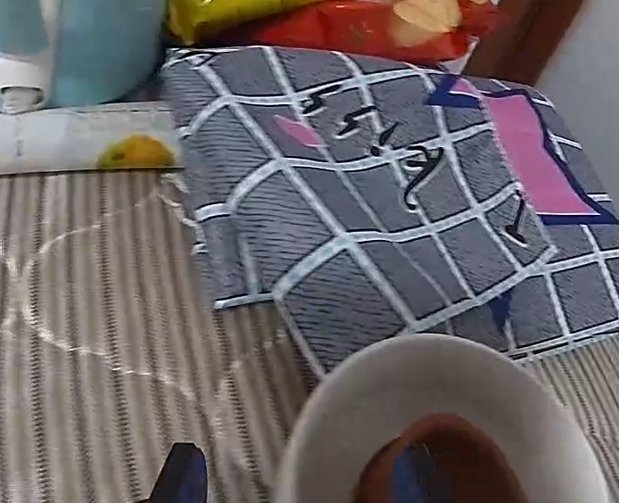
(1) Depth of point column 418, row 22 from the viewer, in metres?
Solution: Around 0.295 metres.
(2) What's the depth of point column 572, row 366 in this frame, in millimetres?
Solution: Approximately 290 millimetres.
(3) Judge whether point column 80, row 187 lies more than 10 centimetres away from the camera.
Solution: Yes.
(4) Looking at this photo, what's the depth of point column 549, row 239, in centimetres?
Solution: 29.3 centimetres.
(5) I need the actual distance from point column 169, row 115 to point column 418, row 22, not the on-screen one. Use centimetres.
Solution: The distance is about 15.0 centimetres.
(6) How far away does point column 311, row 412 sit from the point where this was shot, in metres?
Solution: It's 0.151 metres away.
